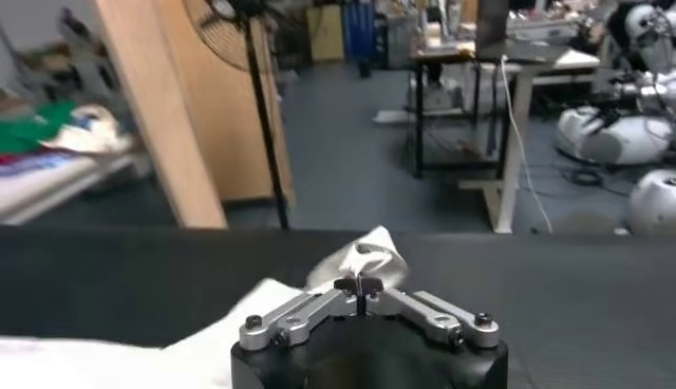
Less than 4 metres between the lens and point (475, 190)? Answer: yep
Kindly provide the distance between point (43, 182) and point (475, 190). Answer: ~1.93 metres
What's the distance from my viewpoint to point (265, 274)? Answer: ~0.37 metres
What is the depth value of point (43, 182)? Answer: ~0.71 metres
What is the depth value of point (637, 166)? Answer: ~2.06 metres
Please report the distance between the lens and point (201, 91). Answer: ~1.69 metres
